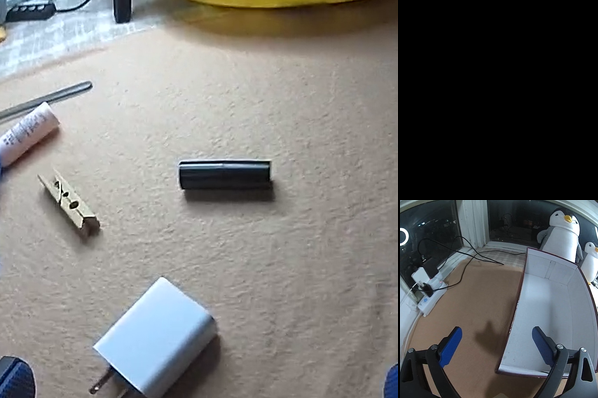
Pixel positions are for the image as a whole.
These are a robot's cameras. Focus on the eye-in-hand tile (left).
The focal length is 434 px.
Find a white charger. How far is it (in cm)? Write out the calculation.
Location: (155, 337)
Endpoints: (117, 321), (178, 379)
Size in pixels = √((178 - 117)² + (379 - 321)²) = 84 px
Physical size ≈ 3.8 cm
Depth = focal length · physical size / size in pixels = 434 · 3.8 / 84 = 19.6 cm
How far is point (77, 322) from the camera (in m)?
0.22
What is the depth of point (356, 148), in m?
0.26
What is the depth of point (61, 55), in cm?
35.6
